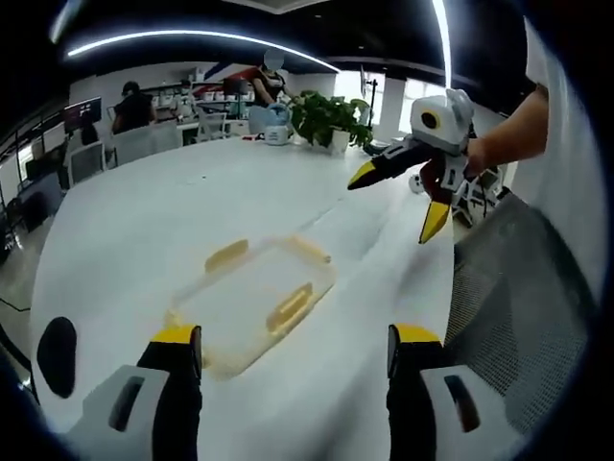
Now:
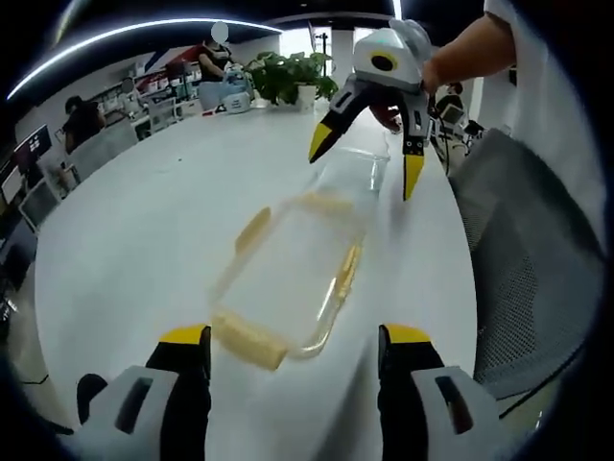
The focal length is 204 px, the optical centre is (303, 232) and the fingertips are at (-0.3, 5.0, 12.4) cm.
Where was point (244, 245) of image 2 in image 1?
[214, 266]
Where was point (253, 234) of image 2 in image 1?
[225, 260]
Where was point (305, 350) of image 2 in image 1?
[227, 368]
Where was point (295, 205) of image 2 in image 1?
[277, 243]
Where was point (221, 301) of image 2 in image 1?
[181, 304]
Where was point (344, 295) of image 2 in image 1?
[282, 333]
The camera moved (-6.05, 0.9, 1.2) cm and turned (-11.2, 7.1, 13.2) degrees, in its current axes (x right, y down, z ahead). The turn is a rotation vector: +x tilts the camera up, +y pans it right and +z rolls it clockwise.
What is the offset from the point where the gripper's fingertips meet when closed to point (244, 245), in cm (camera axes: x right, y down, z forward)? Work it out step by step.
Match in image 1: (214, 266)
Lens distortion: too large to triangulate
Estimated depth ≈ 19.4 cm
Right of the camera ≈ -5.8 cm
Down from the camera ≈ 1.2 cm
Offset = (right, down, depth) - fingertips = (-5.8, 1.2, 19.4) - (-0.3, 5.0, 12.4) = (-5.5, -3.8, 7.0) cm
Would closing now pinch that exact spot? no
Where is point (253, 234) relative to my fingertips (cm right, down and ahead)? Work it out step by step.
Match in image 1: (225, 260)
Lens distortion: small
Corrected for the turn = (225, 260) rotated by (11.2, -7.1, -13.2) degrees = (201, 241)
Disparity in x = 201 - 253 = -52 px
Pixels from centre = 201 - 303 = -102 px
Depth = (focal length * move right - pixels from centre * move ahead) / disparity = (204 * (-6.05) - (-102) * 1.2) / (-52) = (-1234.2 - (-122.4)) / (-52) = -1111.8 / (-52) = 21.4 cm
Right of the camera = (x - centre x) * depth / focal length = (253 - 303) * 21.4 / 204 = -5.2 cm
Down from the camera = (y - centre y) * depth / focal length = (234 - 232) * 21.4 / 204 = 0.2 cm
Offset = (right, down, depth) - fingertips = (-5.2, 0.2, 21.4) - (-0.3, 5.0, 12.4) = (-4.9, -4.8, 9.0) cm
Would closing now pinch that exact spot? no
